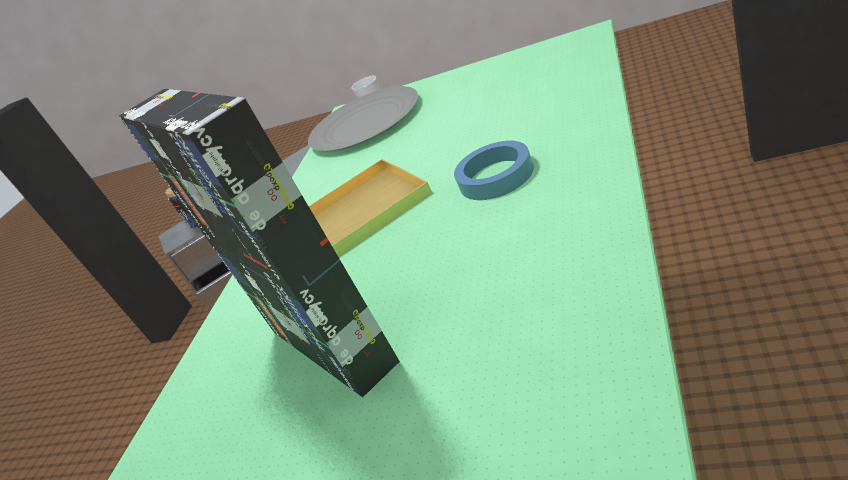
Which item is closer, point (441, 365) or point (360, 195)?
point (441, 365)

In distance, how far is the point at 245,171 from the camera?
495mm

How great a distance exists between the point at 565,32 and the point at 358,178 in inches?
106.99

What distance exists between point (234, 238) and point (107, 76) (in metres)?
4.355

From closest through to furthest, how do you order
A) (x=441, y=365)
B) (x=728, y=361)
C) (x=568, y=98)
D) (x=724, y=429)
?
(x=441, y=365) → (x=568, y=98) → (x=724, y=429) → (x=728, y=361)

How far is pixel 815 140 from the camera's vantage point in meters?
1.961

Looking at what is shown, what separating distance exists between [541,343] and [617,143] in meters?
0.338

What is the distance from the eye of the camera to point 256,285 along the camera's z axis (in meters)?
0.649

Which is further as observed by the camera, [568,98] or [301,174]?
[301,174]

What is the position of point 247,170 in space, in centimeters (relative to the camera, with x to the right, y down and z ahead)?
(-13.7, -5.4, 49.6)

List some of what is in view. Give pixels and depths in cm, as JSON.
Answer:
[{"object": "box", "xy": [262, 229], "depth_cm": 51.4}]

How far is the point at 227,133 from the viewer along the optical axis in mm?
480

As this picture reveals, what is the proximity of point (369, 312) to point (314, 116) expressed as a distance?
364.2cm

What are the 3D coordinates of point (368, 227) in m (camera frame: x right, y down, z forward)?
(-0.074, -0.017, 0.856)

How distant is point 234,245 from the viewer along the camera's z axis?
599 millimetres

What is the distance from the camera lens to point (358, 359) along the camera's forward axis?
60.5 centimetres

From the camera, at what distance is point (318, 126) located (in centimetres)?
124.2

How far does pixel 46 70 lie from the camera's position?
173.38 inches
